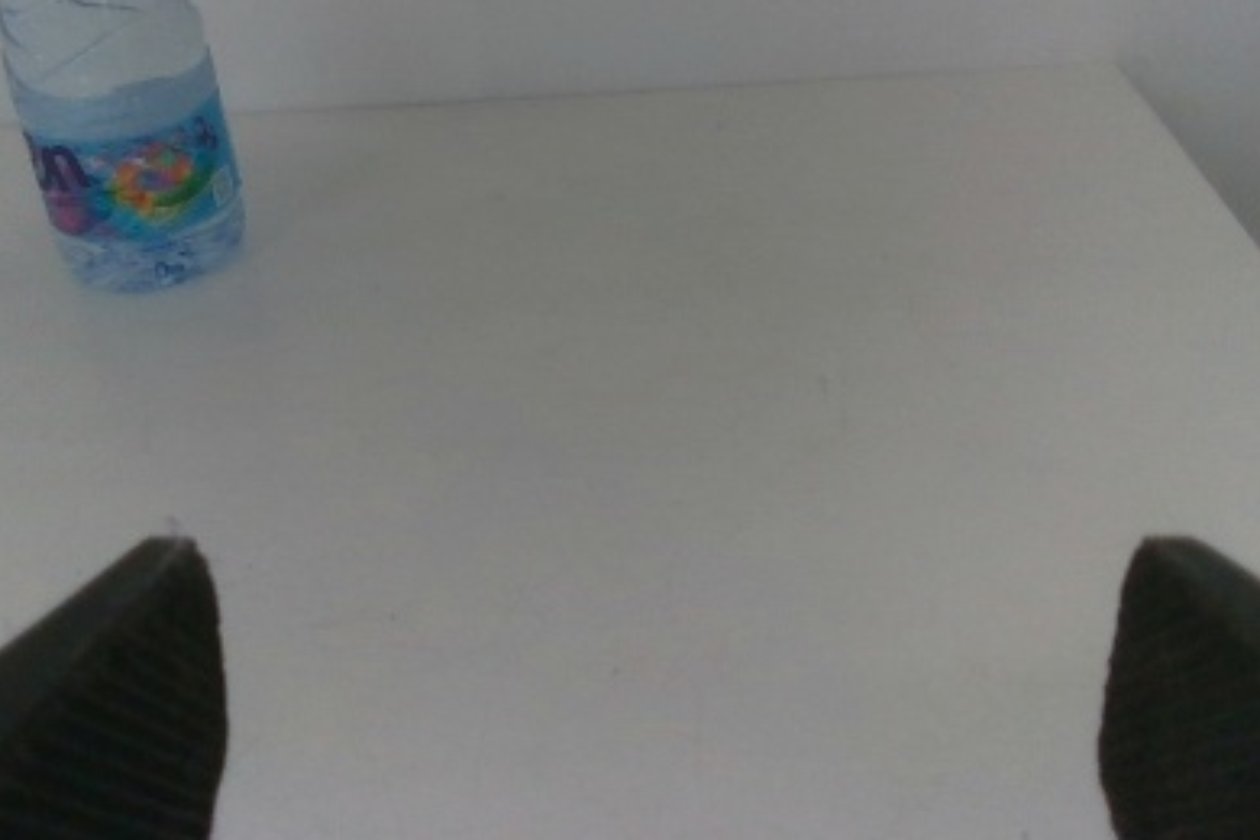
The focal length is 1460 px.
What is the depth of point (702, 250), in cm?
52.2
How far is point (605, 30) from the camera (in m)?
0.635
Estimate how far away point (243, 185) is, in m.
0.590
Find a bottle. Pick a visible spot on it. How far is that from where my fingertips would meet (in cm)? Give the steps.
Where the fingertips would meet: at (657, 659), depth ≈ 11.9 cm
Bottle: at (105, 43), depth ≈ 47.6 cm
Ahead = object depth - fingertip depth = 47.6 - 11.9 = 35.7 cm
Right of the fingertips ≈ -15.8 cm
Down from the fingertips ≈ -10.4 cm
Total distance = √(ahead² + right² + down²) = √(35.7² + (-15.8)² + (-10.4)²) = 40.4 cm
